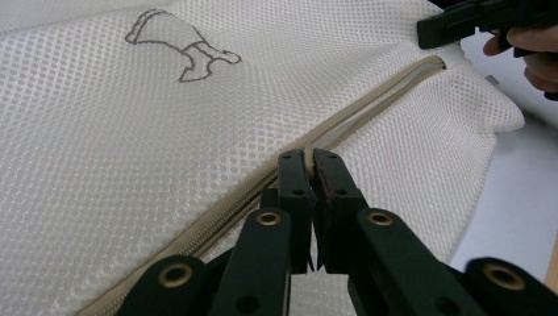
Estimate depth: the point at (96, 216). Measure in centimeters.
12.8
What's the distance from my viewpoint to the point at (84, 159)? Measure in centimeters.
15.9
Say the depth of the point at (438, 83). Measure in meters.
0.207
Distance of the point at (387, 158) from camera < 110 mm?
No
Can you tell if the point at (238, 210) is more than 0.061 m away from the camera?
Yes
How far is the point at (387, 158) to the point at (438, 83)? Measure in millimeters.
75
